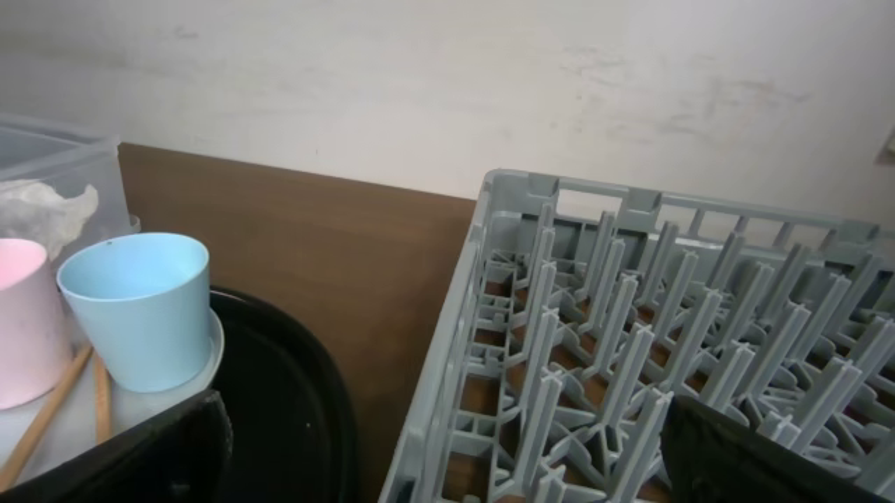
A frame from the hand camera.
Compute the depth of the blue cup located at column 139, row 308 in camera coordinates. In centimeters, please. 24.3
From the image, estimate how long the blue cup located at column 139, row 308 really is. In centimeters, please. 9.9
